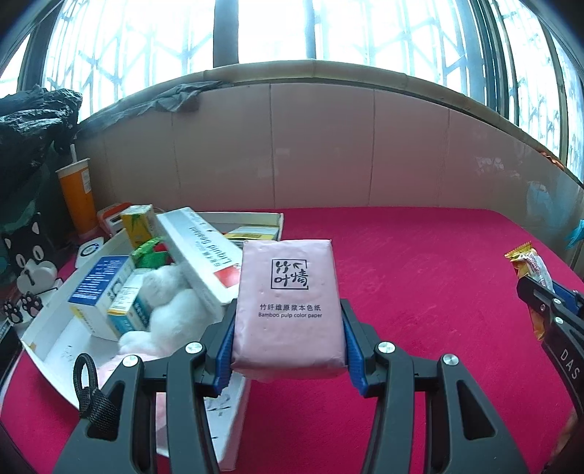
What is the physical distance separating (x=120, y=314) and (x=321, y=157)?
387 millimetres

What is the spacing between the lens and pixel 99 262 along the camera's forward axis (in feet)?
0.592

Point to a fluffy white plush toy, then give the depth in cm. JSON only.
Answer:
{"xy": [172, 310], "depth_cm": 14.2}

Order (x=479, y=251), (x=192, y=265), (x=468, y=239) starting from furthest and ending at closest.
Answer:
(x=468, y=239), (x=479, y=251), (x=192, y=265)

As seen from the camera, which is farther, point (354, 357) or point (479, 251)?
point (479, 251)

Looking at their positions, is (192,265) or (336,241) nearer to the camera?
(192,265)

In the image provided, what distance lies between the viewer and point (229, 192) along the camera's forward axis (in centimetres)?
41.8

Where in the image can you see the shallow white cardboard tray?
[44, 350]

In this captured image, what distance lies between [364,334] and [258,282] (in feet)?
0.158

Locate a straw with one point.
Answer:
[73, 154]

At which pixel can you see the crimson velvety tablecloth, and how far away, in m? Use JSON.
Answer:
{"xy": [438, 292], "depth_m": 0.212}

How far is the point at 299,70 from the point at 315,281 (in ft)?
1.373

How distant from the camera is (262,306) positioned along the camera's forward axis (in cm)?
8.6

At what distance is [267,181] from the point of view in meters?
0.411

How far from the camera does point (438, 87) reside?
33.4 cm

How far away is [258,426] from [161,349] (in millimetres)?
87

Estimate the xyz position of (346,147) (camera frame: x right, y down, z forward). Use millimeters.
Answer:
(108, -183, 380)

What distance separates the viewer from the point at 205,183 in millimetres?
407

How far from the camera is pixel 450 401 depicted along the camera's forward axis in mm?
40

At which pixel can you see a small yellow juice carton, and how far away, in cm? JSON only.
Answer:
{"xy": [139, 226], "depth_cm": 25.0}

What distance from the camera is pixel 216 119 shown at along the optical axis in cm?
34.7

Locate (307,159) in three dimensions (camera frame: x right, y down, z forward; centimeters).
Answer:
(3.5, -15.8, 39.2)
